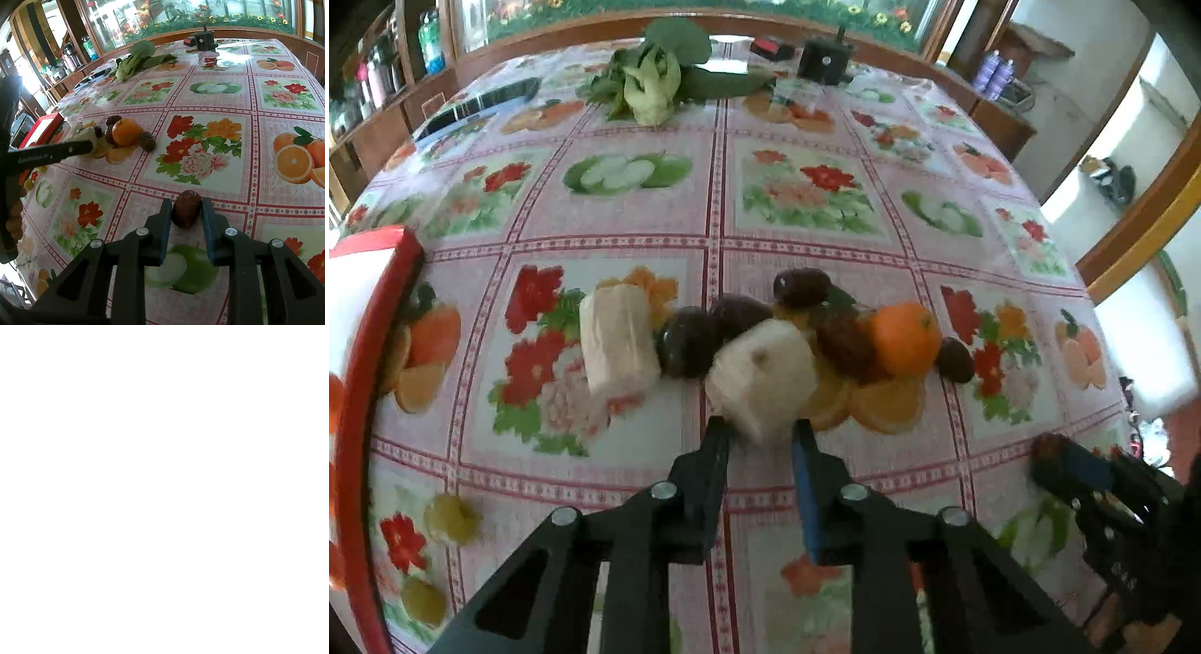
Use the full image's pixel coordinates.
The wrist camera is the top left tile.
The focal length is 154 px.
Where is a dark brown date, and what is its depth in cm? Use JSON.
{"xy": [186, 212], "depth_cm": 10.8}
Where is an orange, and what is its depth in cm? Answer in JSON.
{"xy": [125, 131], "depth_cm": 16.8}
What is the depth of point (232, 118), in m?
0.173
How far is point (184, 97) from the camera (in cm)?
21.8
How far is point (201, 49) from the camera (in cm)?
35.5
